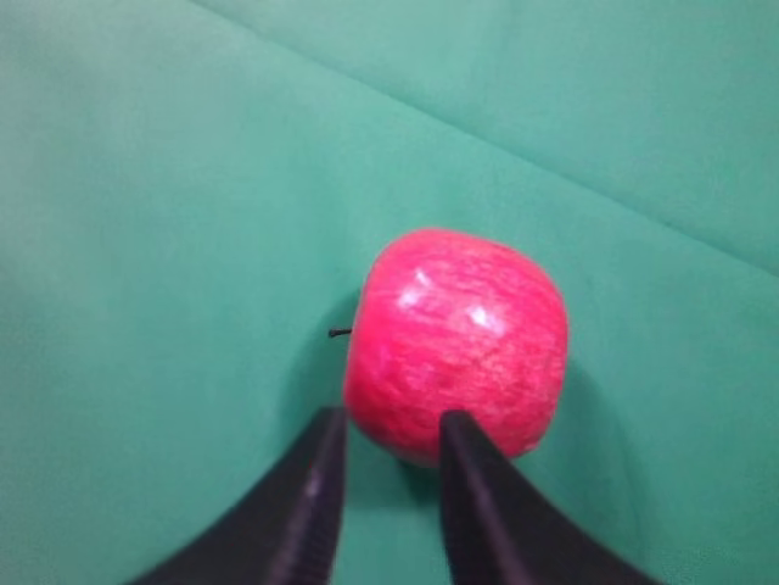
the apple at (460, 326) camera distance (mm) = 171
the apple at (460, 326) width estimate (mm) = 65
